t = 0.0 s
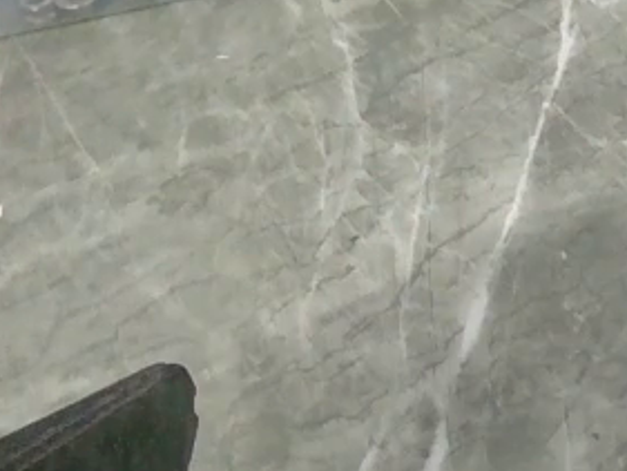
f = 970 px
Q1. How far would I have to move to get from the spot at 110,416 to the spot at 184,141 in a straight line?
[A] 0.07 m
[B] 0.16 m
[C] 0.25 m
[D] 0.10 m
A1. B

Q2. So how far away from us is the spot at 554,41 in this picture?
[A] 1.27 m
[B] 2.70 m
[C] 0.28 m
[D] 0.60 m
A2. C

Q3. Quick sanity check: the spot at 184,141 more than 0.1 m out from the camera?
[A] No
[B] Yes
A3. B

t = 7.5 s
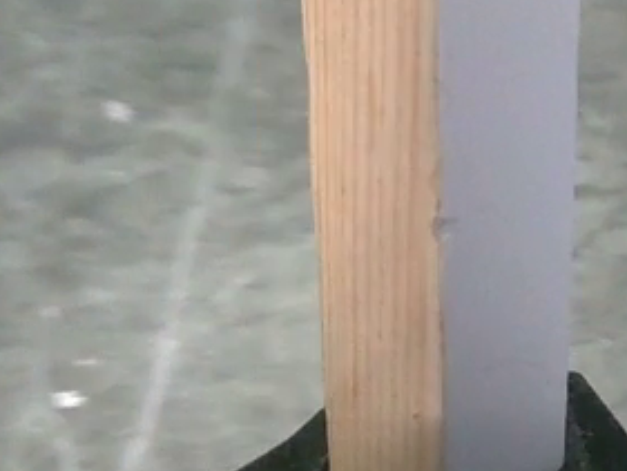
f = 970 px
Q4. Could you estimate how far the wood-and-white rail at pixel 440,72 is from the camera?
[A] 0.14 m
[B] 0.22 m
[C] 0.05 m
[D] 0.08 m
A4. D

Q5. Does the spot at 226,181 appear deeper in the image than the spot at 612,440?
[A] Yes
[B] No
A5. A

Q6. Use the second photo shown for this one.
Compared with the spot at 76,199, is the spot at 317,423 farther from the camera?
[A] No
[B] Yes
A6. A

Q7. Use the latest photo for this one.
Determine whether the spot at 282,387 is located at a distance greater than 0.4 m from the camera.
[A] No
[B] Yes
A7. A

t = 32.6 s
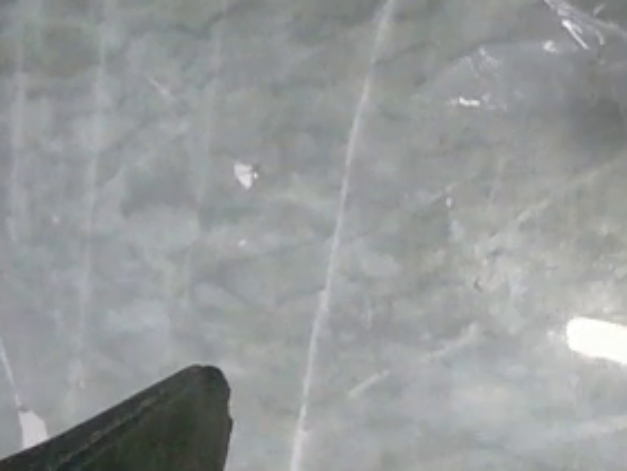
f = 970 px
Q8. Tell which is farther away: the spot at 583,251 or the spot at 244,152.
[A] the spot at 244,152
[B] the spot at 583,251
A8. A

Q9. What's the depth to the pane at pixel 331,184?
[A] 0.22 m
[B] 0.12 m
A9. A

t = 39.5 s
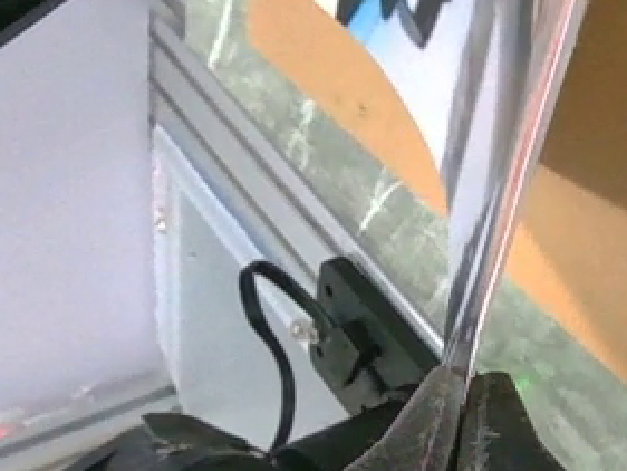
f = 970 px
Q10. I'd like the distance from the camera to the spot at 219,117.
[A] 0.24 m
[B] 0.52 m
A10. B

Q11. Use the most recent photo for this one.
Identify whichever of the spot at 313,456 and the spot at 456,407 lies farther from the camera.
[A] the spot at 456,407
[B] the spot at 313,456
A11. B

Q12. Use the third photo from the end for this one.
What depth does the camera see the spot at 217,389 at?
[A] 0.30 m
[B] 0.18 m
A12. A

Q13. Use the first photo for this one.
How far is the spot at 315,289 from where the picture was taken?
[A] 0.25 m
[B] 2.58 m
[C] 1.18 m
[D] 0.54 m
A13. A

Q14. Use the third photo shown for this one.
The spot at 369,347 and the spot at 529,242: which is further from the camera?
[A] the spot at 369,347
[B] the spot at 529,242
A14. A

